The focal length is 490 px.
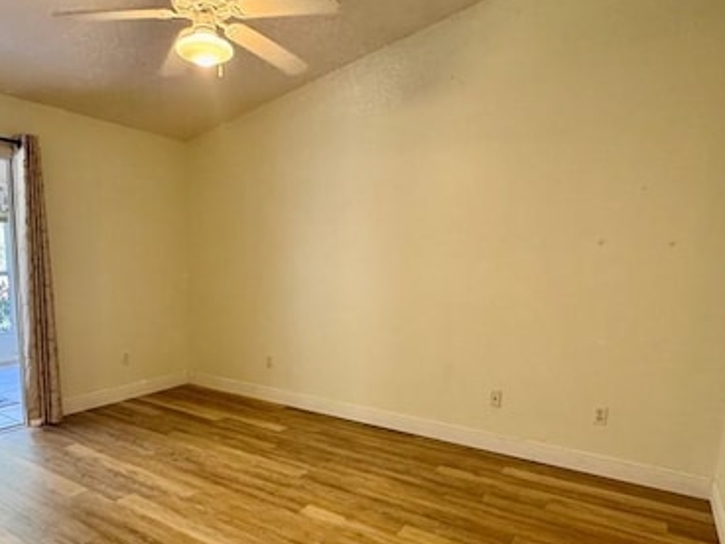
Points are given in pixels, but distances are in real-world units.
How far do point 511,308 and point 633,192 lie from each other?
944 mm

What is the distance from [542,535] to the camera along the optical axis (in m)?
2.43

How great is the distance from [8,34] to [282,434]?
3.16 metres

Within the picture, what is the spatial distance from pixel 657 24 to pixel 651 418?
222 cm

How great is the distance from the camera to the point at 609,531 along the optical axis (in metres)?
2.52

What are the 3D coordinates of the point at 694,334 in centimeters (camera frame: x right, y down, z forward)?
(183, 39, 305)

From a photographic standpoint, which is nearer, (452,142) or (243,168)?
(452,142)

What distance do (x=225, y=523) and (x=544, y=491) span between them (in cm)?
187

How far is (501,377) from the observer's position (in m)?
3.51

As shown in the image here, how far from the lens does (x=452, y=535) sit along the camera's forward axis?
93.1 inches

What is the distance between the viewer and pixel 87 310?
4048 mm

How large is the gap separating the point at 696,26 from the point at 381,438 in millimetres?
3055

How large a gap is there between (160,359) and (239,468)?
7.34ft

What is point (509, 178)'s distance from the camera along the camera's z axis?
11.5 feet

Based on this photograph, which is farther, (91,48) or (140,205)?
(140,205)

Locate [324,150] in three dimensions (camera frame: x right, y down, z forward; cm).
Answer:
(-37, -96, 421)

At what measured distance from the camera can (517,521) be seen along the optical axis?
255 centimetres

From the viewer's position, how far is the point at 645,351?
3145 mm

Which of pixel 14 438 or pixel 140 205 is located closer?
pixel 14 438

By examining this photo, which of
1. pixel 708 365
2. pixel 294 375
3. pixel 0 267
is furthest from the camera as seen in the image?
pixel 0 267

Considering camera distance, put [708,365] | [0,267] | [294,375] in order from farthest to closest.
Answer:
[0,267] > [294,375] > [708,365]

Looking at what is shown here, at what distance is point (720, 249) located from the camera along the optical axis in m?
3.01

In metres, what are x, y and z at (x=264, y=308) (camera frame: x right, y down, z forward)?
(-0.96, 0.37, 4.57)
